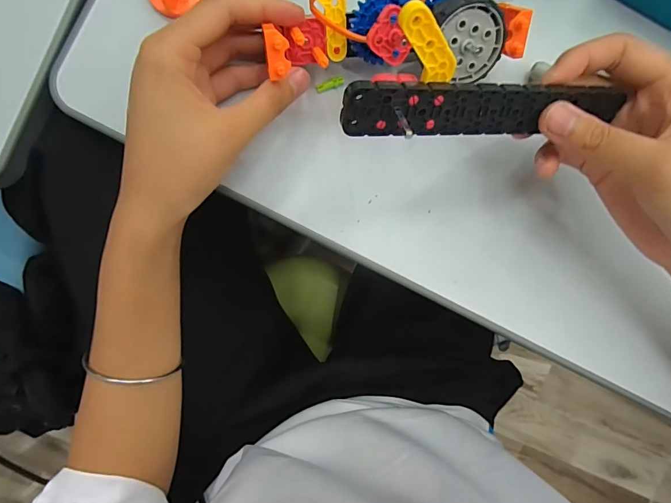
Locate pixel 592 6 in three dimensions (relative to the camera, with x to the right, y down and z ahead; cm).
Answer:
(17.9, -17.2, 28.2)

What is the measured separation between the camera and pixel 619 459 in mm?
934

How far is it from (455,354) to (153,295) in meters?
0.298

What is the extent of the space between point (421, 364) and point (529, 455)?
70.0cm

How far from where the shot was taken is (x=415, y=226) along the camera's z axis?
0.903 ft

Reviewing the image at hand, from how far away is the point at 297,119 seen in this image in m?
0.269

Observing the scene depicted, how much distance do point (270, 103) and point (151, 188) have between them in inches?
3.17

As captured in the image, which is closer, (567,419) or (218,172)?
(218,172)

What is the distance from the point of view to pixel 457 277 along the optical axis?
27.4 cm

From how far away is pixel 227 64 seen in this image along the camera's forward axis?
0.851ft

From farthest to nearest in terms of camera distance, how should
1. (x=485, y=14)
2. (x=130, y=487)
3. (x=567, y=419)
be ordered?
(x=567, y=419)
(x=130, y=487)
(x=485, y=14)

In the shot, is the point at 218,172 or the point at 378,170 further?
the point at 378,170

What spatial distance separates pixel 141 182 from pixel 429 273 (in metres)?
0.185

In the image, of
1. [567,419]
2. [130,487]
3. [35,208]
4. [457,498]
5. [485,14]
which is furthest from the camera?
[567,419]

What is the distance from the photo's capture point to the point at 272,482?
0.284 metres

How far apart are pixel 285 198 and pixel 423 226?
95mm

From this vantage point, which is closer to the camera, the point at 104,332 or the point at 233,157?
the point at 233,157

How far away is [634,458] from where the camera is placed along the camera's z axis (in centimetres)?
93.6

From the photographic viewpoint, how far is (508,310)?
0.273 m

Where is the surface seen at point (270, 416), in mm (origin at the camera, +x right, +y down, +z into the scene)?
(-65, 163, 401)

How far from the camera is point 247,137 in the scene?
0.735ft

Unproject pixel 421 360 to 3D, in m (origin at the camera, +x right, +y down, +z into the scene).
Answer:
(0.089, 0.113, 0.422)

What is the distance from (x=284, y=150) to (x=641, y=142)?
19.7 centimetres
